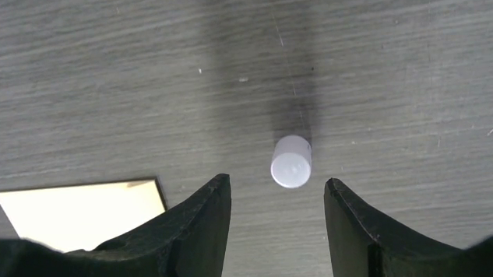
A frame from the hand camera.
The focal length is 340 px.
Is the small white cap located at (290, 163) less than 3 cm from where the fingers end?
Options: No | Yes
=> Yes
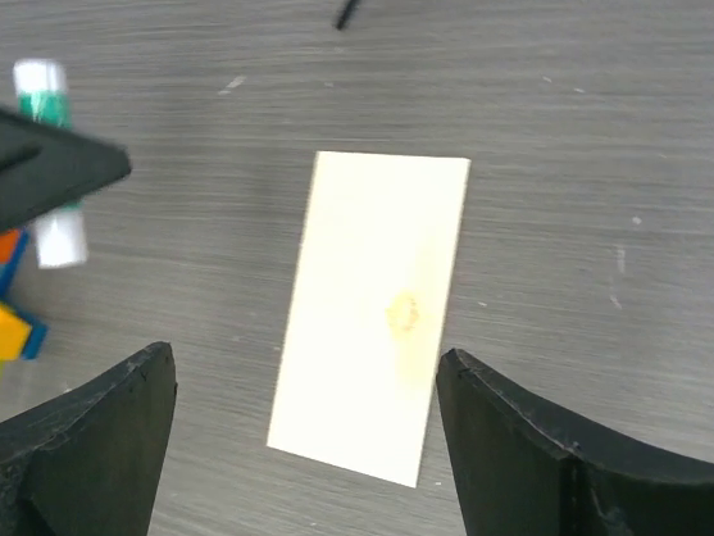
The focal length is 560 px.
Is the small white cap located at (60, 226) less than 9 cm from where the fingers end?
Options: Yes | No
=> No
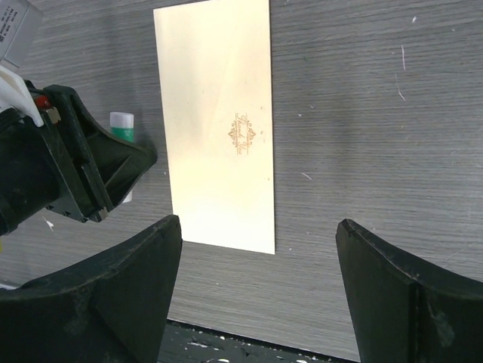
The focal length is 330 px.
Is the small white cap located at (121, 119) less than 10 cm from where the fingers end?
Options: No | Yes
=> No
